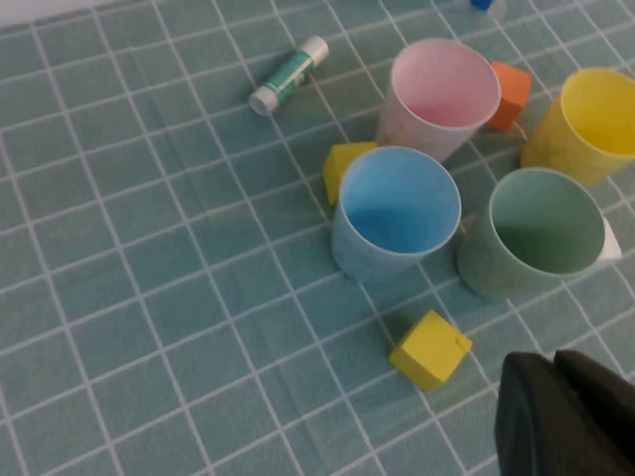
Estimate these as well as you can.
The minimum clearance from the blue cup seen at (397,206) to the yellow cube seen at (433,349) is 0.029 m.
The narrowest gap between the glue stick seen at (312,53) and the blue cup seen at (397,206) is 0.101 m.
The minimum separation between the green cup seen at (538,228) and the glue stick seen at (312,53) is 0.170 m.
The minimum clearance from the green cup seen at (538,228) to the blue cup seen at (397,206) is 0.021 m.
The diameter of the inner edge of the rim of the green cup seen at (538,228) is 0.069 m.
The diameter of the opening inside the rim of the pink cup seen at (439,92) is 0.068 m.
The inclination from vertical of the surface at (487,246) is 7 degrees.
